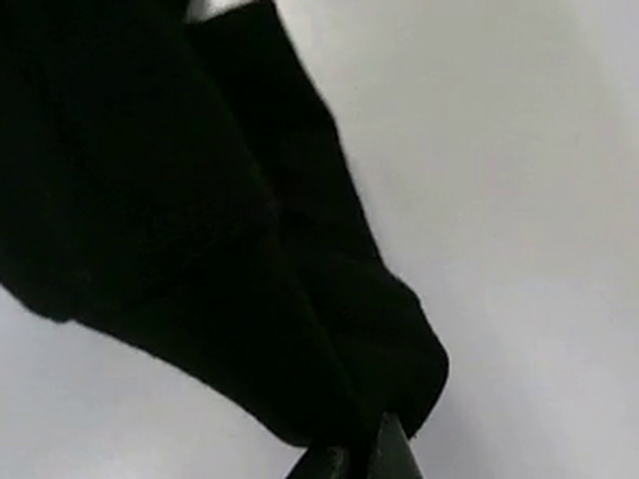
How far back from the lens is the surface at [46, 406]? 361 mm.
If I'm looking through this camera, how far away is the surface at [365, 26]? 345 mm.
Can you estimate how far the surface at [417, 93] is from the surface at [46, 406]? 201 mm.
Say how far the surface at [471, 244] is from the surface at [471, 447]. 91 mm.
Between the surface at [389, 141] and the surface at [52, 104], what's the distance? 128 mm.
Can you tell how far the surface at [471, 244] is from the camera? 356 mm.
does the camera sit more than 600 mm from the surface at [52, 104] No.
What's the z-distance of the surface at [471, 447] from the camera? 367 mm.
